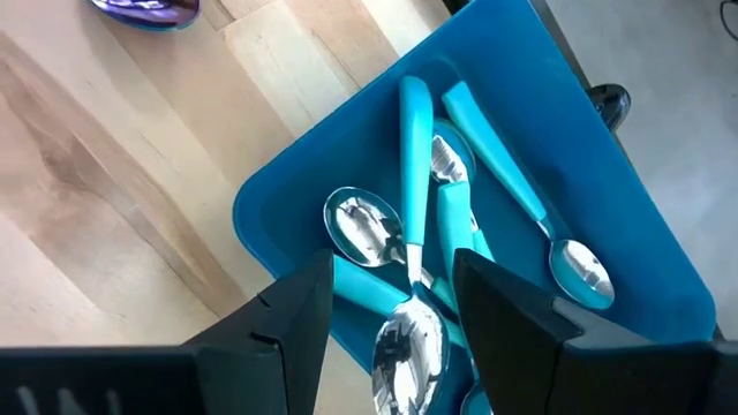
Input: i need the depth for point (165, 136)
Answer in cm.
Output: Point (165, 136) sits about 19.6cm away.
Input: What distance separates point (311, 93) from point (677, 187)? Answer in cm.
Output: Approximately 203.4cm.
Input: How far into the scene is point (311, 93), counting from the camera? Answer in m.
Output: Roughly 0.222m from the viewpoint.
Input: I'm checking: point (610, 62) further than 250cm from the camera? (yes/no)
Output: no
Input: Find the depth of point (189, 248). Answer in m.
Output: 0.198m or so.
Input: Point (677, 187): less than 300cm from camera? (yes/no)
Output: yes
